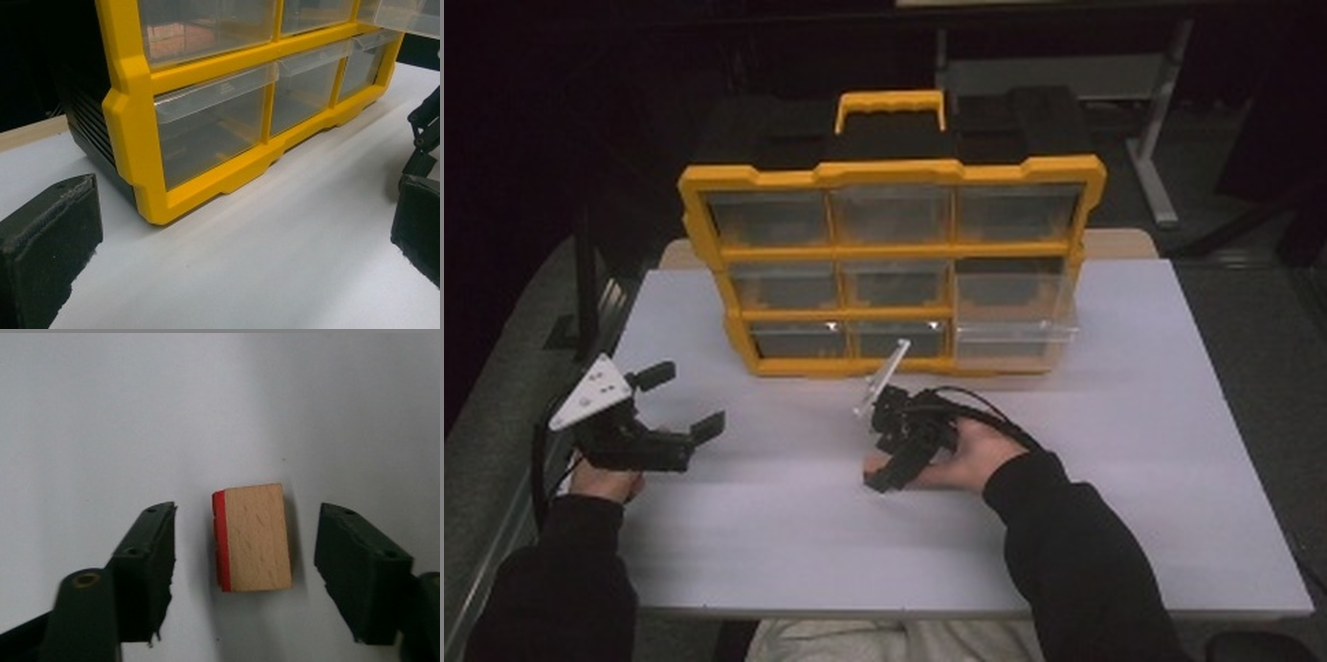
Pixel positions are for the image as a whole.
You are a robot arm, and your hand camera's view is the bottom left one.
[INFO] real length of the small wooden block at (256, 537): 0.035 meters
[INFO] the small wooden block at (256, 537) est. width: 0.024 meters
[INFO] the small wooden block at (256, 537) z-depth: 0.104 meters
